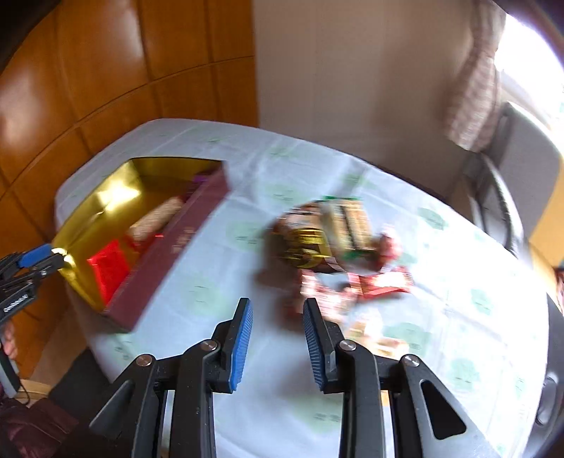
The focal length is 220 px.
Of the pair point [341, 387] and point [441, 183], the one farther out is point [441, 183].
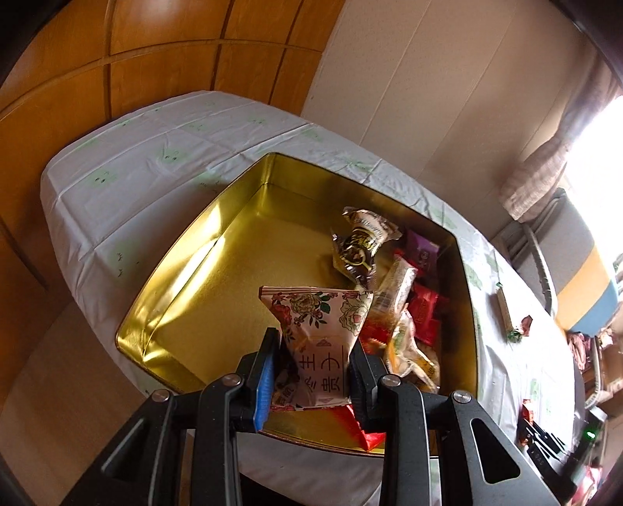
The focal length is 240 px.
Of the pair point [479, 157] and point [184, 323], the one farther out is point [479, 157].
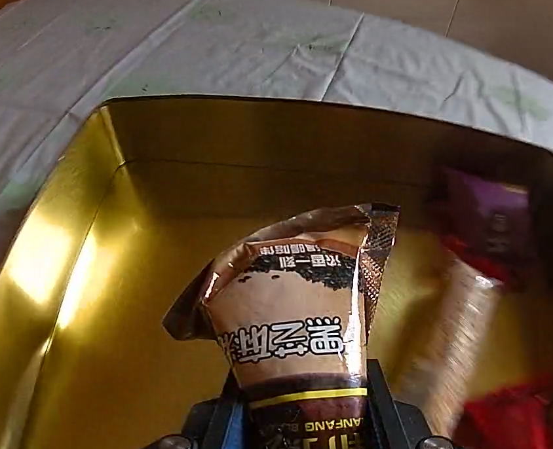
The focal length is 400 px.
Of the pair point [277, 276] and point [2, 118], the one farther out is point [2, 118].
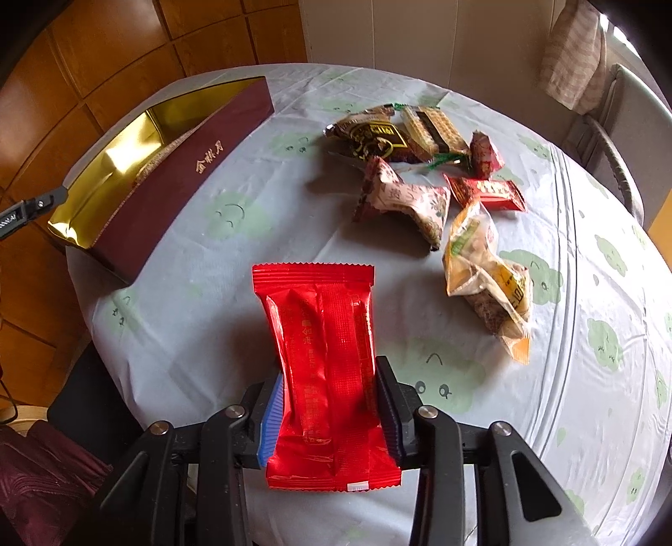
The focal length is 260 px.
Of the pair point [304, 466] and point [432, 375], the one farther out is point [432, 375].
